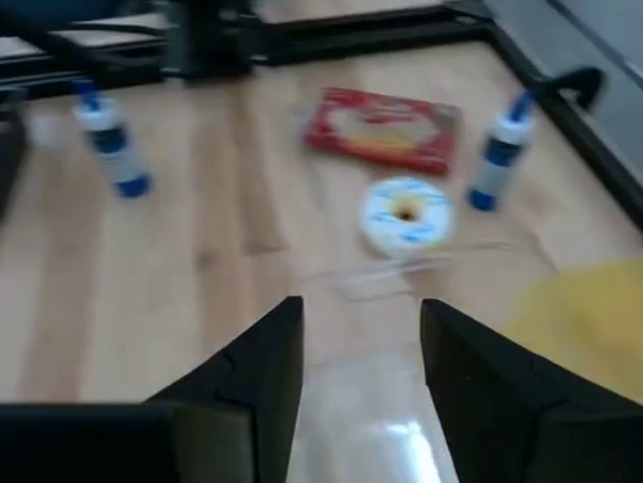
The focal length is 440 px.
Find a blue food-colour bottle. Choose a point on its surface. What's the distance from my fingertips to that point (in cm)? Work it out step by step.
Where the fingertips would meet: at (365, 316), depth ≈ 10.9 cm
Blue food-colour bottle: at (513, 129), depth ≈ 35.4 cm
Ahead = object depth − fingertip depth = 35.4 − 10.9 = 24.5 cm
Right of the fingertips ≈ 14.3 cm
Down from the fingertips ≈ -10.9 cm
Distance = √(ahead² + right² + down²) = √(24.5² + 14.3² + (-10.9)²) = 30.4 cm
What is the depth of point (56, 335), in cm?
35.2
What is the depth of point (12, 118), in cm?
43.8
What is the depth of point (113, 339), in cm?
34.9
